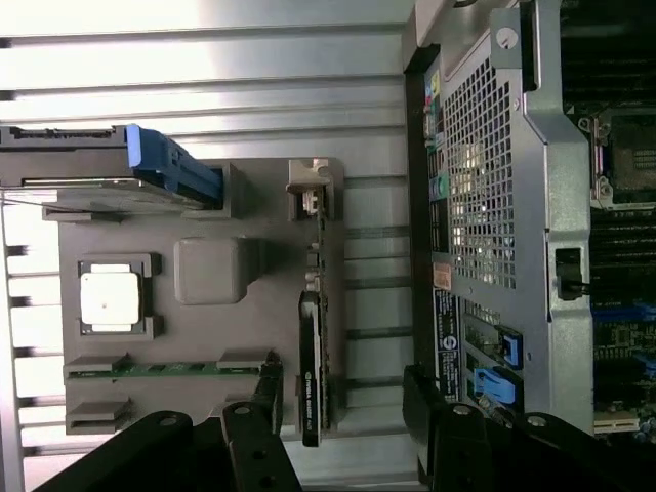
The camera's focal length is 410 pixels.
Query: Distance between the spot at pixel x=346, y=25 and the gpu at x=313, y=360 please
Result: Around 25 centimetres.
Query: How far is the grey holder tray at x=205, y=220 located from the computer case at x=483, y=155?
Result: Around 19 centimetres.
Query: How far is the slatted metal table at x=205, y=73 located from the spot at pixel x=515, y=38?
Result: Around 23 centimetres.
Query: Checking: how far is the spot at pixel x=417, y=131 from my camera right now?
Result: Around 30 centimetres.
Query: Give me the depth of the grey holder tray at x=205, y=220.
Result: Around 30 centimetres.
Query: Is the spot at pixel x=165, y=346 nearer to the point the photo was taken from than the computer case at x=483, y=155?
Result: No.
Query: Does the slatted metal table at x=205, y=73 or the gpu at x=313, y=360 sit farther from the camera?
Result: The slatted metal table.
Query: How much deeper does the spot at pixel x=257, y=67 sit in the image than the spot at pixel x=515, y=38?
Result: Around 15 centimetres.
